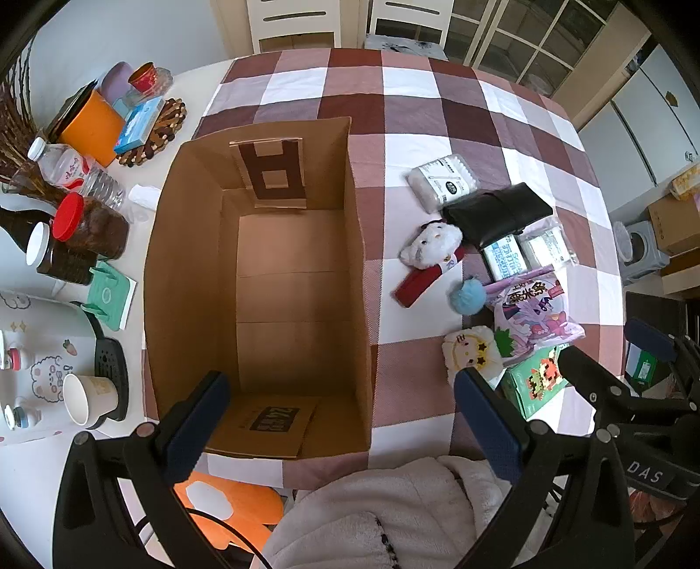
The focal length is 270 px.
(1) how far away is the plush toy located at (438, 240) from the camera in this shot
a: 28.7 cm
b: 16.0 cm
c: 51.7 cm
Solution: a
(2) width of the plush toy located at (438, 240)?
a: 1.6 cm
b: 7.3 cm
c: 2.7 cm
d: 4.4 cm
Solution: d
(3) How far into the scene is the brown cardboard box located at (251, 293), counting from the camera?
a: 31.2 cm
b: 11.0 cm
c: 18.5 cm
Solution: a
